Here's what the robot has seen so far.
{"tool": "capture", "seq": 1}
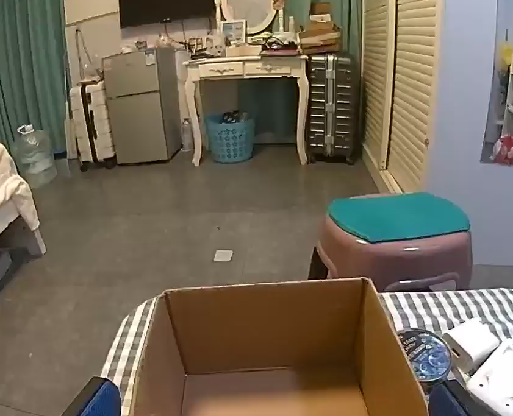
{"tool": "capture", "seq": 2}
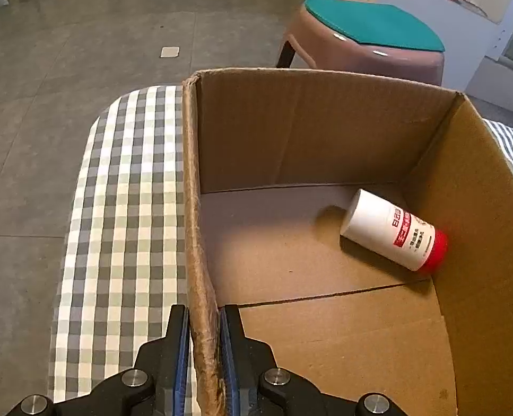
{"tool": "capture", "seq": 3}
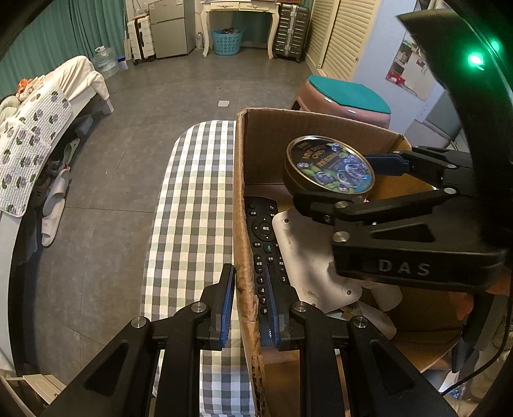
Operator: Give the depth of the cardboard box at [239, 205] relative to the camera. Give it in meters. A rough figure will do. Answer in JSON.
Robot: {"value_m": 0.1}
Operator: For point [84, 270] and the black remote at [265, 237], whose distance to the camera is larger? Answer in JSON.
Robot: {"value": "point [84, 270]"}
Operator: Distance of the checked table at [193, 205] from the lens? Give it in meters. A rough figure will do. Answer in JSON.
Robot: {"value_m": 0.2}
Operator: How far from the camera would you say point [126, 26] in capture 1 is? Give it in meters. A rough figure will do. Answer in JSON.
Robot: {"value_m": 2.5}
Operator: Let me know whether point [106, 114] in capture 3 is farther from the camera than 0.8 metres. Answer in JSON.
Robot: {"value": true}
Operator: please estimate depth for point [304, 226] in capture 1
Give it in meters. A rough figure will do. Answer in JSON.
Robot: {"value_m": 1.7}
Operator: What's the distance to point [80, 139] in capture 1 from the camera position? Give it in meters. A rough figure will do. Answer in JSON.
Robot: {"value_m": 2.6}
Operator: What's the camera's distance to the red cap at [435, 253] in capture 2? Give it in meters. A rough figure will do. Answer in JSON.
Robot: {"value_m": 0.2}
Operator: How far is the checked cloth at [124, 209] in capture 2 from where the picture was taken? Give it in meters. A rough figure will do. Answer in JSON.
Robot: {"value_m": 0.2}
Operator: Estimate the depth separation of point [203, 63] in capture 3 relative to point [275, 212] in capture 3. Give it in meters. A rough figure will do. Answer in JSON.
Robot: {"value_m": 1.3}
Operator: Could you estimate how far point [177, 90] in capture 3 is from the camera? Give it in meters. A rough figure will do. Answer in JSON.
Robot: {"value_m": 1.2}
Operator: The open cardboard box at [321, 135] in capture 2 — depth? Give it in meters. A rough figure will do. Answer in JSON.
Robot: {"value_m": 0.2}
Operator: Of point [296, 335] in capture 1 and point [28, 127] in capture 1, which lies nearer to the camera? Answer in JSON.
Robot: {"value": "point [296, 335] in capture 1"}
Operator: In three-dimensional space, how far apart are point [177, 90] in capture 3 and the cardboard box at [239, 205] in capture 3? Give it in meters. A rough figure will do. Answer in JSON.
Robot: {"value_m": 1.6}
